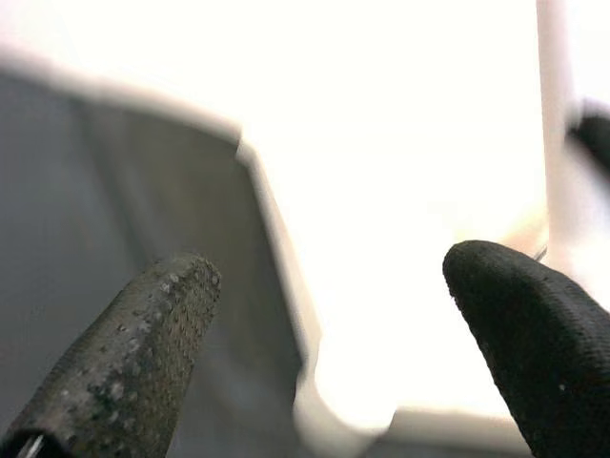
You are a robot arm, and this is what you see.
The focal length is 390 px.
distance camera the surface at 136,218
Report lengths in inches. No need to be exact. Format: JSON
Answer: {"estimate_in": 12}
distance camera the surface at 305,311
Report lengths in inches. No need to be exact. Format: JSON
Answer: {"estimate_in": 12}
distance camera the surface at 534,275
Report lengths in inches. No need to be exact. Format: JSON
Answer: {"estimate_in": 3}
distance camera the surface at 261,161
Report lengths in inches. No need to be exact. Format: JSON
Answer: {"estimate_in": 21}
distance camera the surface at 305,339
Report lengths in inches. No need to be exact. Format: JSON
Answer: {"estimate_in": 11}
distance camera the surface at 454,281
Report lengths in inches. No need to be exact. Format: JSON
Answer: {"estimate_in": 4}
